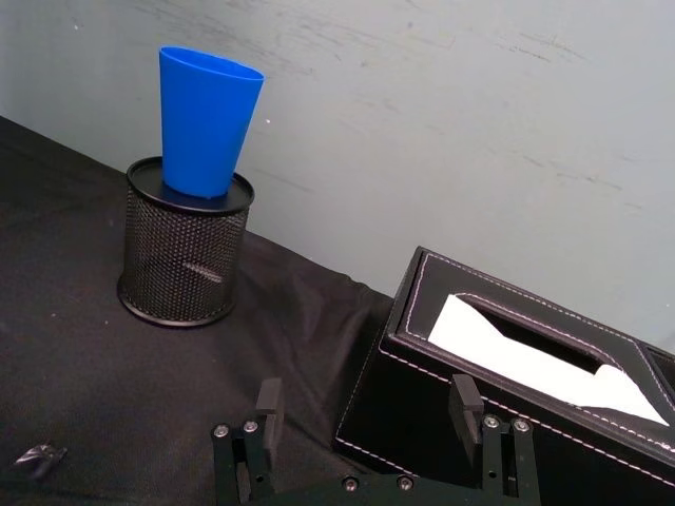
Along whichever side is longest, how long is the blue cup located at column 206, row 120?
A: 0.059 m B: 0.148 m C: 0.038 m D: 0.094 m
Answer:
D
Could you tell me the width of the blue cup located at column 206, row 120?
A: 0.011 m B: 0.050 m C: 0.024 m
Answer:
B
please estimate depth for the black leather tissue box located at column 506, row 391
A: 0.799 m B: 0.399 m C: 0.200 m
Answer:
C
